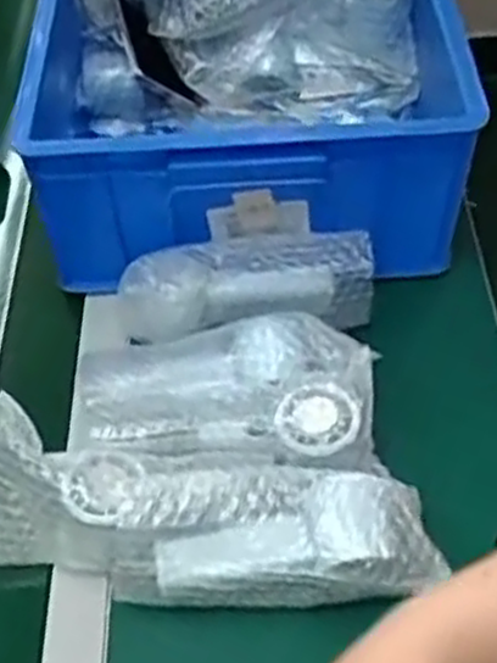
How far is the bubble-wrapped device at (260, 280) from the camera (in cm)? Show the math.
Opposite edges: (116, 296), (373, 276)
True size ≈ 20.3 cm
Size in the image = √((373 − 116)² + (296 − 276)²) = 258 px
Focal length ≈ 900 px
Depth = focal length × true size / size in the image = 900 × 20.3 / 258 = 70.8 cm
